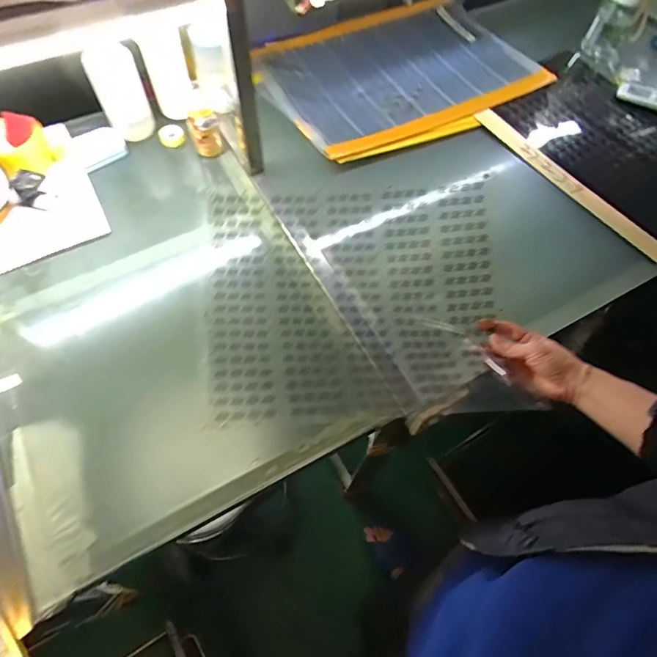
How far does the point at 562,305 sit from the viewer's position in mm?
767

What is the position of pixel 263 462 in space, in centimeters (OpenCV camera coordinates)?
(-8.4, 17.3, 57.0)

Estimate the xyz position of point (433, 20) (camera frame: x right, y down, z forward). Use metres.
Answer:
(0.258, -0.754, 1.079)

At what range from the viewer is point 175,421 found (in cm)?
60.9

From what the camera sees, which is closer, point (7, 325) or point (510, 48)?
point (7, 325)

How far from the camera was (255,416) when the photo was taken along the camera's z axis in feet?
1.460

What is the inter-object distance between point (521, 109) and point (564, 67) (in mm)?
285

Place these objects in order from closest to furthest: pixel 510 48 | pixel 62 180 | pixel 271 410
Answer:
pixel 271 410
pixel 62 180
pixel 510 48

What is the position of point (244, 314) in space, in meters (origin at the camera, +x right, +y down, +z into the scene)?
(-0.102, -0.017, 0.534)

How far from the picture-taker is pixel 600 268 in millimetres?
713

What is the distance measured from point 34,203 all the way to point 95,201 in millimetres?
101

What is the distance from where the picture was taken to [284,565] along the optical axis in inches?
48.36

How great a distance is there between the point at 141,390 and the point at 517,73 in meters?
0.992

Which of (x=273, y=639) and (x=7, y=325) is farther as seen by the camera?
(x=273, y=639)

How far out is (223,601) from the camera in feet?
3.799

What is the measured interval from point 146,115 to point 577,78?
3.173 feet

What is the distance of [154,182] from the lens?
3.007 feet

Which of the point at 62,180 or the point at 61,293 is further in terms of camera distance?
the point at 62,180

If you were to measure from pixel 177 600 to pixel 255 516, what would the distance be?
269 millimetres

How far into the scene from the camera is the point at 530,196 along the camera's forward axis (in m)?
0.683

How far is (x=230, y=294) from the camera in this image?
21.42 inches

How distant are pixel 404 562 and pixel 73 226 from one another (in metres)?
1.128

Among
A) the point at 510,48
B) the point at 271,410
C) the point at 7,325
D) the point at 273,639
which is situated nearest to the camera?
the point at 271,410
